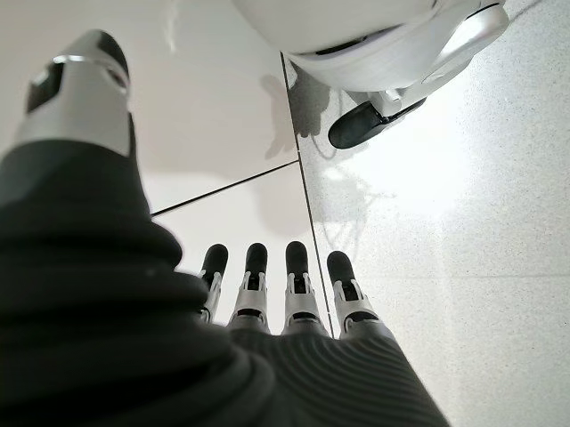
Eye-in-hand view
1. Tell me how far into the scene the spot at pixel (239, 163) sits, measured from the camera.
31.1 cm
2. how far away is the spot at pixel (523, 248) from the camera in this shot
50.8 cm
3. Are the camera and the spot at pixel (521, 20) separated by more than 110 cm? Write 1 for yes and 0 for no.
0
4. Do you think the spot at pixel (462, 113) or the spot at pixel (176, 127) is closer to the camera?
The spot at pixel (176, 127)
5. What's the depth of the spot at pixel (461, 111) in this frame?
49.2 cm
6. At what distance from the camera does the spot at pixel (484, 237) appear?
52.3 cm
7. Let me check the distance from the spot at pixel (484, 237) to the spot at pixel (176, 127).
57.1 cm
